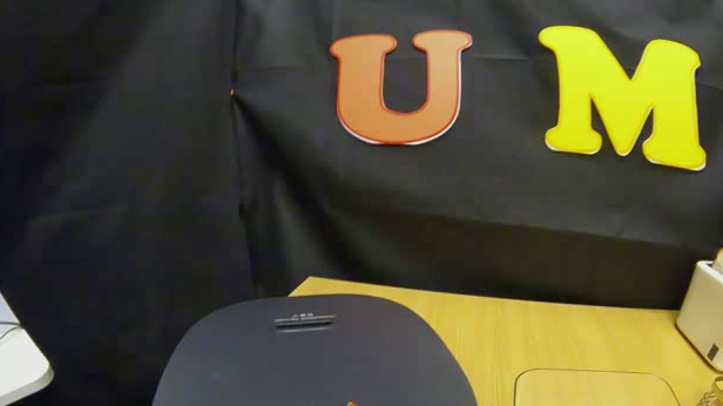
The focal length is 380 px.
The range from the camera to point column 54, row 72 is 563 millimetres.
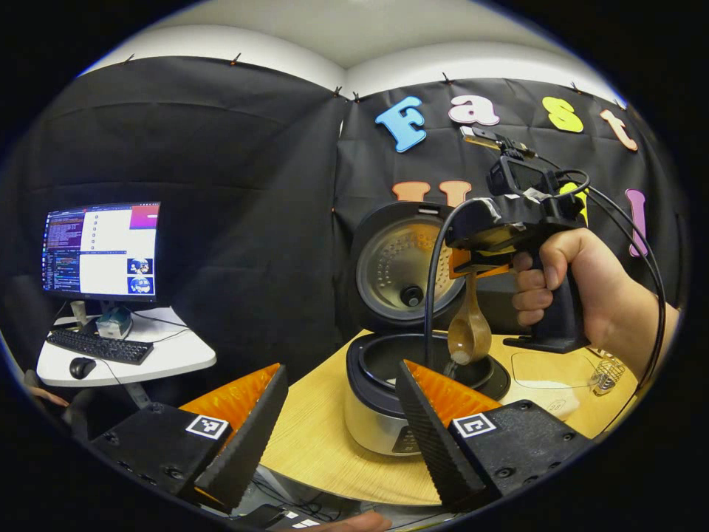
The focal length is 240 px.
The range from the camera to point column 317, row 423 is 274 millimetres.
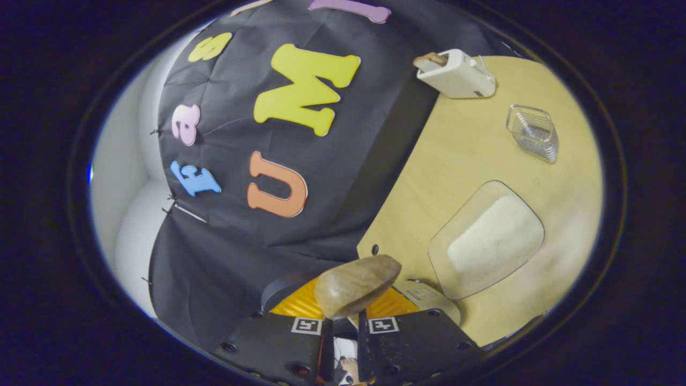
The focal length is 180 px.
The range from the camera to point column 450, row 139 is 454 millimetres.
